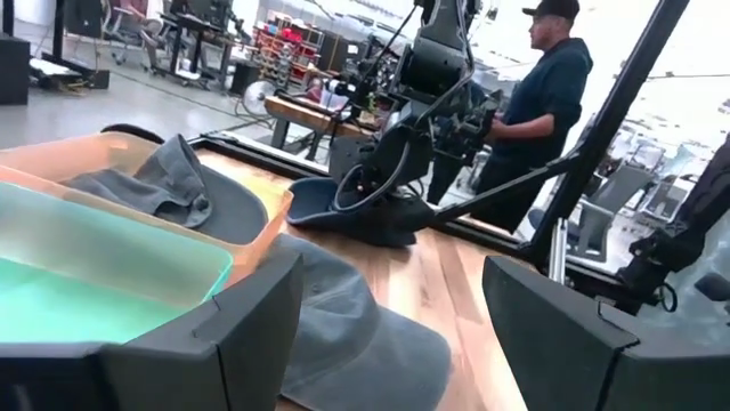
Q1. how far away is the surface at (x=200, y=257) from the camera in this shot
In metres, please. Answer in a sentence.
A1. Relative to the camera, the surface at (x=200, y=257) sits at a depth of 0.322 metres.

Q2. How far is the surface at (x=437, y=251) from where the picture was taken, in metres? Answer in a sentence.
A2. The picture puts the surface at (x=437, y=251) at a depth of 0.674 metres.

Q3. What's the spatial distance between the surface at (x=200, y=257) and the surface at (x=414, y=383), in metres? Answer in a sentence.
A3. The surface at (x=200, y=257) and the surface at (x=414, y=383) sit about 0.213 metres from each other.

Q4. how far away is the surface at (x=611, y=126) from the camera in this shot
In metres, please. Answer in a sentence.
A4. The surface at (x=611, y=126) is at a depth of 0.686 metres.

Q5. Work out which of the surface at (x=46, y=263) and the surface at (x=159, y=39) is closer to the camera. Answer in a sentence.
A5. Weighing the surface at (x=46, y=263) against the surface at (x=159, y=39) for camera distance, the nearer is the surface at (x=46, y=263).

